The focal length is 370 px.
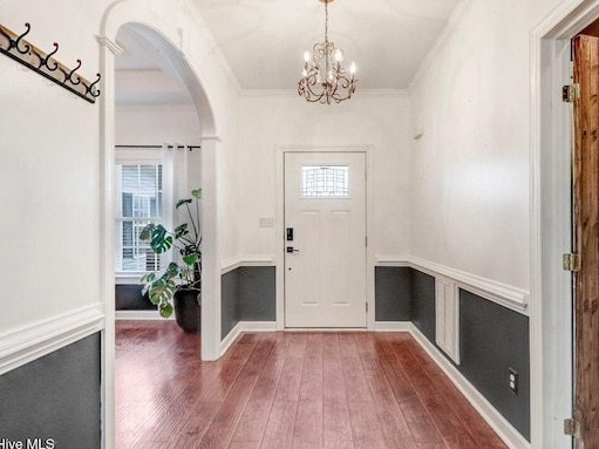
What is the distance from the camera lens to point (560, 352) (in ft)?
5.52

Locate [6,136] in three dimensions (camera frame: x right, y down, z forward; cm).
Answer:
(-90, -27, 119)

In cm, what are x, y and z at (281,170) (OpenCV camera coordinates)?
(-19, -62, 423)

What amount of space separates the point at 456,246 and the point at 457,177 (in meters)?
0.53

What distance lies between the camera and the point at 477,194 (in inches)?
93.8

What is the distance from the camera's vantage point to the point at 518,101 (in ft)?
6.06

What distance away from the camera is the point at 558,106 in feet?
5.43

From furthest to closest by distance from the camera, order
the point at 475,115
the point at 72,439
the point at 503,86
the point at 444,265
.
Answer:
the point at 444,265
the point at 475,115
the point at 503,86
the point at 72,439

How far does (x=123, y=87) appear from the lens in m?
4.29

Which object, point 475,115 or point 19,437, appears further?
point 475,115

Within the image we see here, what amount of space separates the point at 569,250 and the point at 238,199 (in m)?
3.21

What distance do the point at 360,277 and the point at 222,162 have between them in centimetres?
199

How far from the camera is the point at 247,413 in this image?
244cm

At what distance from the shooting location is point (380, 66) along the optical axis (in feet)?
11.7

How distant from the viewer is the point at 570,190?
1.66 metres

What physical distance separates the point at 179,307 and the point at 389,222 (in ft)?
8.38

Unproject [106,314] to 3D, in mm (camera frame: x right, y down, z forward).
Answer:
(-857, 401, 1712)

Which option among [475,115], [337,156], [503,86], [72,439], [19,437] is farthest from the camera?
[337,156]

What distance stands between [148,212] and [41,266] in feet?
12.3

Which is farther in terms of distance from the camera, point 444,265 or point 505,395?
point 444,265

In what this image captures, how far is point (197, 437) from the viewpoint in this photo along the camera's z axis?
218 centimetres

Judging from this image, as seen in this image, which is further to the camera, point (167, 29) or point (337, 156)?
point (337, 156)

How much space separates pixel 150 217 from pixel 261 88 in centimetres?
221
